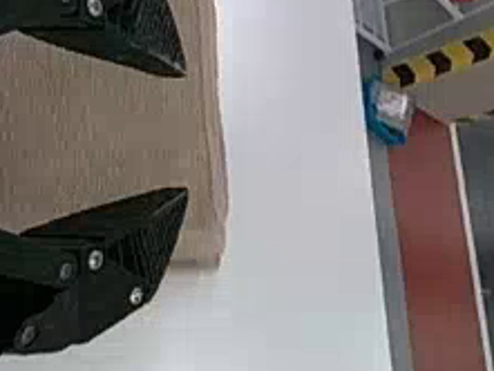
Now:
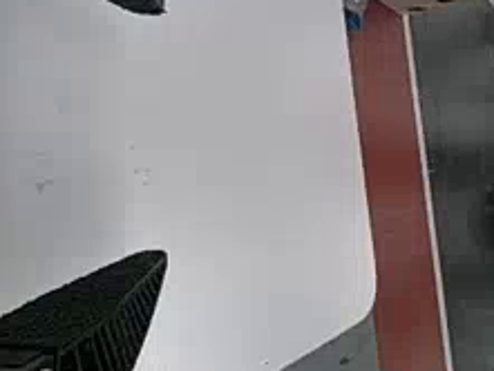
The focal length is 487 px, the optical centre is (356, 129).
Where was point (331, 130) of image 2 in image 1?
[355, 360]
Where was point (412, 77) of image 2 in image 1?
[461, 187]
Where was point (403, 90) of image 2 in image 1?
[452, 203]
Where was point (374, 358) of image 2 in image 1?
out of view
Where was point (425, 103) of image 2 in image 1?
[476, 215]
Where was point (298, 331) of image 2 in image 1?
out of view
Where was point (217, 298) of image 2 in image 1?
out of view
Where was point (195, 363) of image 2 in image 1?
out of view
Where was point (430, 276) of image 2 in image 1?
out of view
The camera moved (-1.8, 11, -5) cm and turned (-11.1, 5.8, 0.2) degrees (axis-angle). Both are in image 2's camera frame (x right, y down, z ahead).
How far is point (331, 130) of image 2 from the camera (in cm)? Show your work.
Match in image 1: (355, 360)
Lens distortion: small
Corrected for the turn = (355, 360) rotated by (11.1, -5.8, -0.2) degrees = (308, 254)
Parallax in y = 254 - 130 = 124 px
Pixels from centre = 254 - 129 = 125 px
Depth = (focal length × move down - pixels from centre × move ahead) / parallax = (487 × 11 - 125 × (-5)) / 124 = (5357 - (-625)) / 124 = 5982 / 124 = 48.2 cm
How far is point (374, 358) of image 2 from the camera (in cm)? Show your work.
Match in image 1: out of view, so can't triangulate
Depth ≈ 209.4 cm
